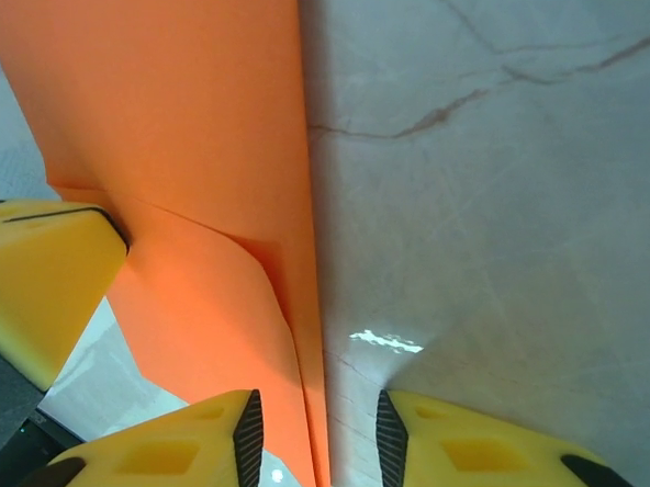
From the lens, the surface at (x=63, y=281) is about 4 inches away.
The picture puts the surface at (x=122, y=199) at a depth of 4 inches.
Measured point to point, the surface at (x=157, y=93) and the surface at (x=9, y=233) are 2 inches apart.
